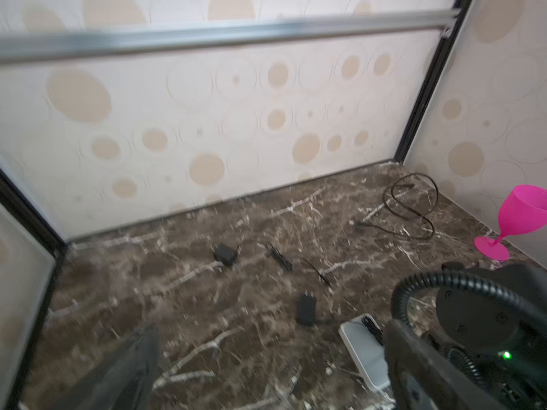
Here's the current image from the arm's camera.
**Question:** Depth estimate for the spot at pixel 334,323, please. Use inches. Round it. Tell me briefly.
**Answer:** Around 19 in.

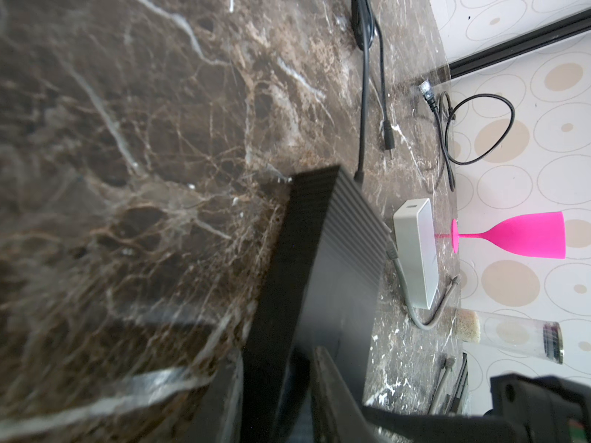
**Question:** Depth estimate for the spot at pixel 357,69, please. Use inches. Round it. Tell me briefly.
**Answer:** Around 8 in.

